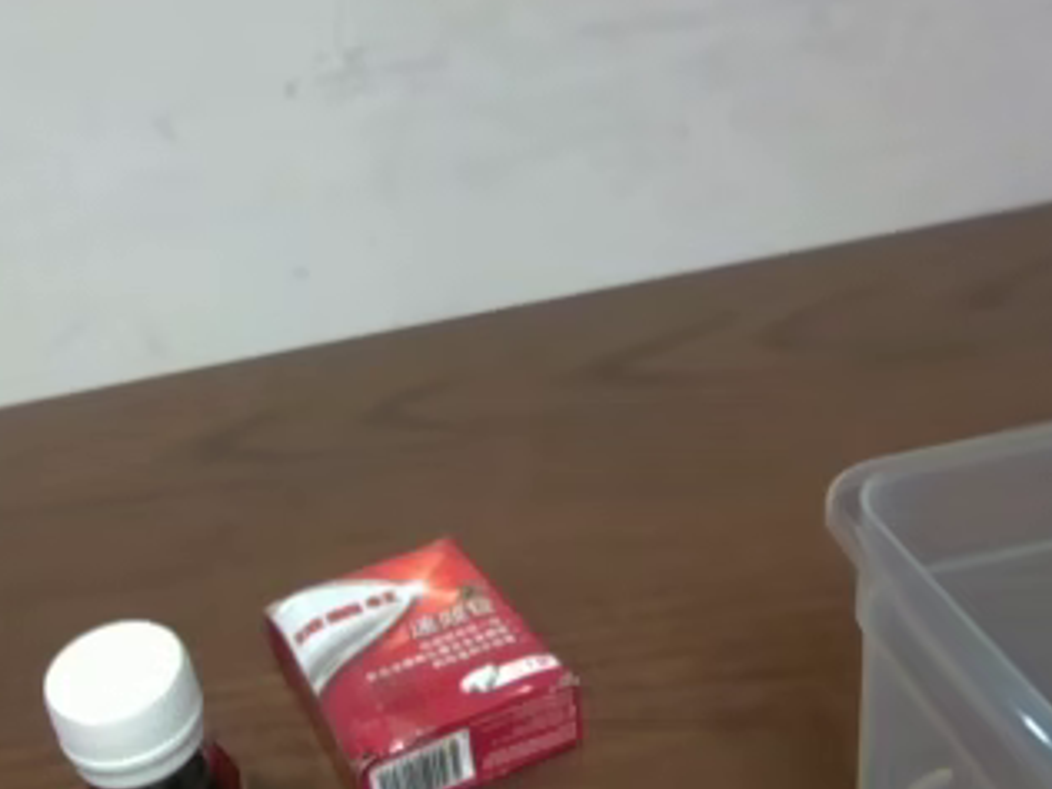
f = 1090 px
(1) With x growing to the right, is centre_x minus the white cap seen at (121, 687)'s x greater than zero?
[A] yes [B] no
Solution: A
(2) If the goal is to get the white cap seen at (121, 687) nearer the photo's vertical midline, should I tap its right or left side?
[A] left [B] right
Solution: A
